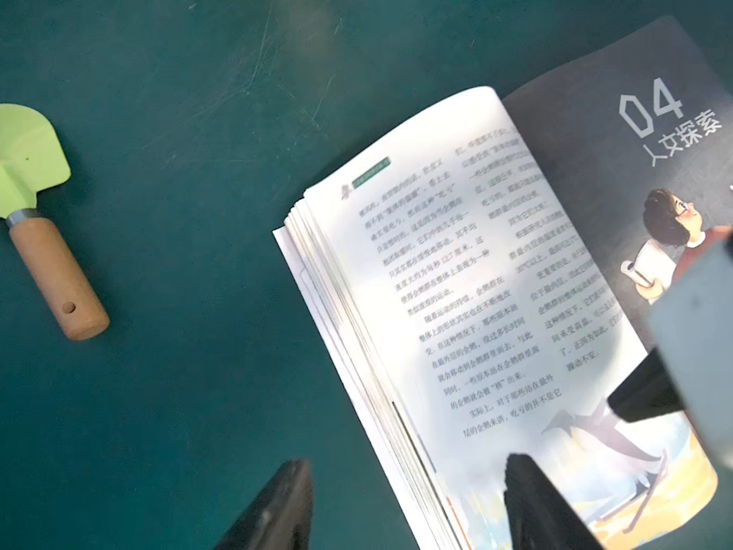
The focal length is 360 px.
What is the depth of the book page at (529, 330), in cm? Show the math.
Actual span ≈ 14.5 cm
Edge pixels: (403, 404), (607, 285)
Apparent span = √((607 - 403)² + (404 - 285)²) = 236 px
Distance from the camera = focal length · actual span / apparent span = 360 · 14.5 / 236 = 22.1 cm
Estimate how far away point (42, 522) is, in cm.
22.1
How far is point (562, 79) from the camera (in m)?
0.269
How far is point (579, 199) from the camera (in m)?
0.240
